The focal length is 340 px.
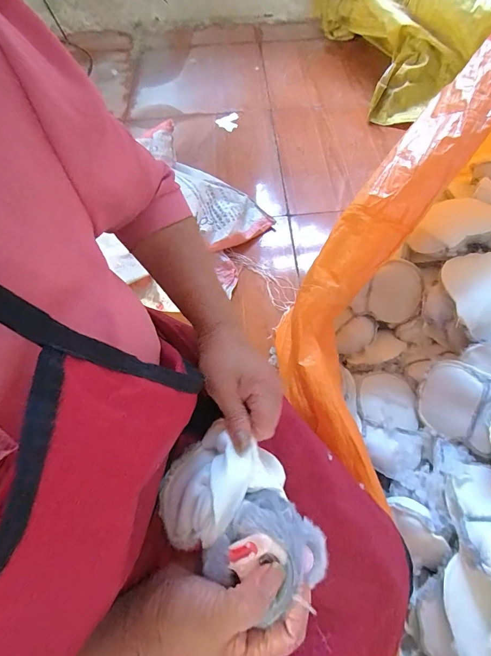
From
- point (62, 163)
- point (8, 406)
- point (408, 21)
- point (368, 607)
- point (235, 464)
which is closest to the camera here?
point (8, 406)

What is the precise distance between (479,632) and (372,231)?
56.3 cm

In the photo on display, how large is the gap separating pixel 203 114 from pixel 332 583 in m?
1.463

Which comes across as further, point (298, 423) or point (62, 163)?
point (298, 423)

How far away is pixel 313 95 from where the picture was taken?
1.271m

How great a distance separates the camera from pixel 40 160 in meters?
0.194

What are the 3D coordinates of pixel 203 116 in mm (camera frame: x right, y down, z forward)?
(-160, -841, 1287)

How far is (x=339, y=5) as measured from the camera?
4.092ft

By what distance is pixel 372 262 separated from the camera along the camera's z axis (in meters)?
0.571

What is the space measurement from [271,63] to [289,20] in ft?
1.314

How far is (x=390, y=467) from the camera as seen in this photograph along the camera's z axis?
611 millimetres

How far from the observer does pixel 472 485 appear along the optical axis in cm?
53.3

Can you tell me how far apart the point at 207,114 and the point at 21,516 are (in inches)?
58.11

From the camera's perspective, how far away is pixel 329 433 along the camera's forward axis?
54.2cm

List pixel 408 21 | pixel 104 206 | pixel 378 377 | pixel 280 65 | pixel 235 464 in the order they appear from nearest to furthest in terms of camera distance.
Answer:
pixel 104 206
pixel 235 464
pixel 378 377
pixel 408 21
pixel 280 65

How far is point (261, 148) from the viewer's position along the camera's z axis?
1216 millimetres

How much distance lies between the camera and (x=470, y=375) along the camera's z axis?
57.4 centimetres

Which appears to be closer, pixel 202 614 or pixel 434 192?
pixel 202 614

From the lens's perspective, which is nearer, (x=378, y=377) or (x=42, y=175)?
(x=42, y=175)

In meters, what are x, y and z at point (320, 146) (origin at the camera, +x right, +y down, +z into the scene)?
(0.287, -0.688, 1.199)

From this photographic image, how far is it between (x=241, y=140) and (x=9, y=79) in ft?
4.079

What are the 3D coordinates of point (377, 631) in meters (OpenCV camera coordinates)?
(0.139, 0.306, 0.384)

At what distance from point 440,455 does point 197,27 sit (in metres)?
2.109
